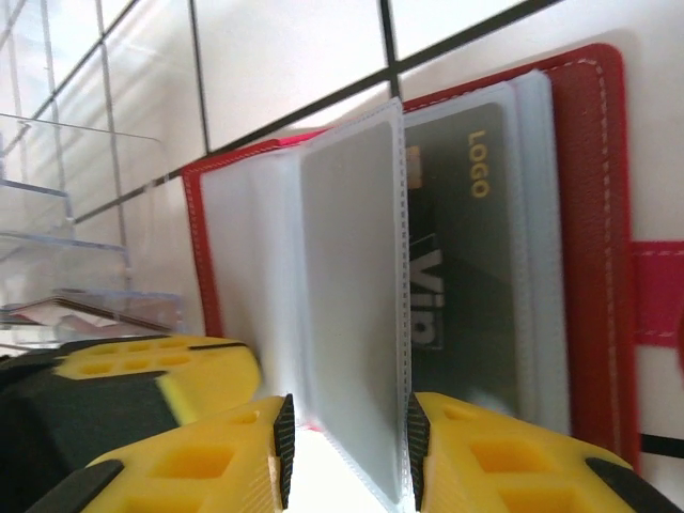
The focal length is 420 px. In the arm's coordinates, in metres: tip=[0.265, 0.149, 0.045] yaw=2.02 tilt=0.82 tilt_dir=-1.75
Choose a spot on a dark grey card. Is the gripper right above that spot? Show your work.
Dark grey card: pixel (460, 278)
Where the gripper would land: (393, 397)
Gap right in the image ≈ 0.012 m
Gap up in the image ≈ 0.030 m
Image right, in the arm's axes = (cos(yaw), sin(yaw)) = (cos(2.02), sin(2.02)) = (-0.434, 0.901)
Image up, in the arm's axes = (-sin(yaw), cos(yaw)) = (-0.901, -0.434)
Move = gap right * image right + gap up * image up = 0.012 * (-0.434, 0.901) + 0.030 * (-0.901, -0.434) = (-0.032, -0.002) m
New position = tip + move = (0.265, 0.149) + (-0.032, -0.002) = (0.233, 0.147) m
Length of the move = sqrt((-0.032)^2 + (-0.002)^2) = 0.032 m
Lined up (within 0.02 m)? 0.032 >= 0.02, so no
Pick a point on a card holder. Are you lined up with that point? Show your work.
Card holder: pixel (590, 214)
Where the gripper would land: (393, 397)
Gap right in the image ≈ 0.040 m
Gap up in the image ≈ 0.044 m
Image right, in the arm's axes = (cos(yaw), sin(yaw)) = (cos(2.02), sin(2.02)) = (-0.434, 0.901)
Image up, in the arm's axes = (-sin(yaw), cos(yaw)) = (-0.901, -0.434)
Move = gap right * image right + gap up * image up = 0.040 * (-0.434, 0.901) + 0.044 * (-0.901, -0.434) = (-0.057, 0.017) m
New position = tip + move = (0.265, 0.149) + (-0.057, 0.017) = (0.208, 0.166) m
Length of the move = sqrt((-0.057)^2 + 0.017^2) = 0.059 m
Lined up (within 0.02 m)? 0.059 >= 0.02, so no
